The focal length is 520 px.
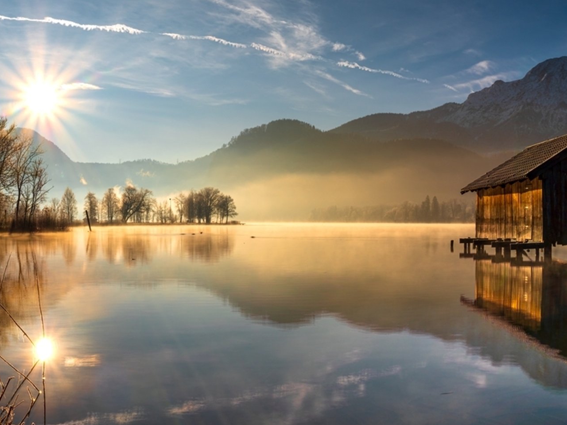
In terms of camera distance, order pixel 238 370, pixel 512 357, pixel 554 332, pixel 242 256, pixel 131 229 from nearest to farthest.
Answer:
pixel 238 370
pixel 512 357
pixel 554 332
pixel 242 256
pixel 131 229

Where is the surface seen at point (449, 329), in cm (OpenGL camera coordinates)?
(302, -215, -1007)

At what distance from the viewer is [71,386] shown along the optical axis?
19.9 ft

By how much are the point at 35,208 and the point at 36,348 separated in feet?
164

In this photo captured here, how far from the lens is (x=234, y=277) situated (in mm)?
17071

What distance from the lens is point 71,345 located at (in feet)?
26.1

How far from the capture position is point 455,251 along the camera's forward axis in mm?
35183

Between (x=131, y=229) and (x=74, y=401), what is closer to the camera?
(x=74, y=401)

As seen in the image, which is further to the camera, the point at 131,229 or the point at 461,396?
the point at 131,229

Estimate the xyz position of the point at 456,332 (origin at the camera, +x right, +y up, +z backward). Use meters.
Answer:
(3.04, -2.14, -9.76)

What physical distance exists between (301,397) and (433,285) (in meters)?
11.6

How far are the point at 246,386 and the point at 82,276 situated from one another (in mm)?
12205

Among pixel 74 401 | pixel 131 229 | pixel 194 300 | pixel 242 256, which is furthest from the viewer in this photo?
pixel 131 229

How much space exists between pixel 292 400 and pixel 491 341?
4.70 meters

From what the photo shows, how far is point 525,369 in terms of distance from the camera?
7619 millimetres

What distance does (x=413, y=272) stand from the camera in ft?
68.0

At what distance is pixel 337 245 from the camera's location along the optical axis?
39.0m

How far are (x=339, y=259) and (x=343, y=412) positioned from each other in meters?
20.1

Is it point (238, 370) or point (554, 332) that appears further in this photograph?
point (554, 332)

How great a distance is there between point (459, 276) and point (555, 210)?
10.5 m

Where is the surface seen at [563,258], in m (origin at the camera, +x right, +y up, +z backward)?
(14.88, -2.46, -30.16)

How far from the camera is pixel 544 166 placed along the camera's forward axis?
86.4ft

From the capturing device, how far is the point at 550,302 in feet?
44.9
